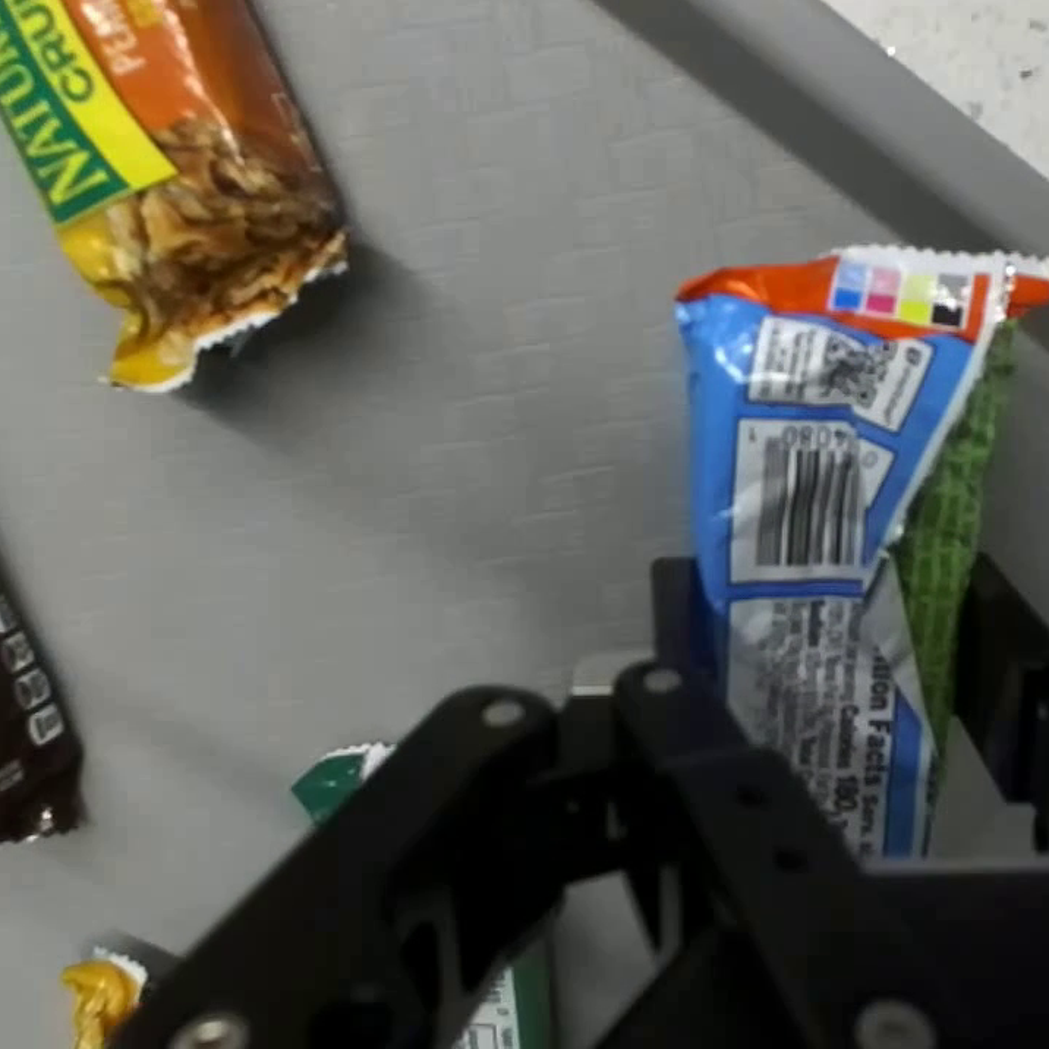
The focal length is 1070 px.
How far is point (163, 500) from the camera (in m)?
0.217
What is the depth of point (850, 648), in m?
0.147
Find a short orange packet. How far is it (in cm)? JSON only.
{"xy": [134, 84], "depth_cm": 16.6}
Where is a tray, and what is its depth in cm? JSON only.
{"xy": [330, 538], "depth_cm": 21.6}
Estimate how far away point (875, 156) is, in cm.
17.5
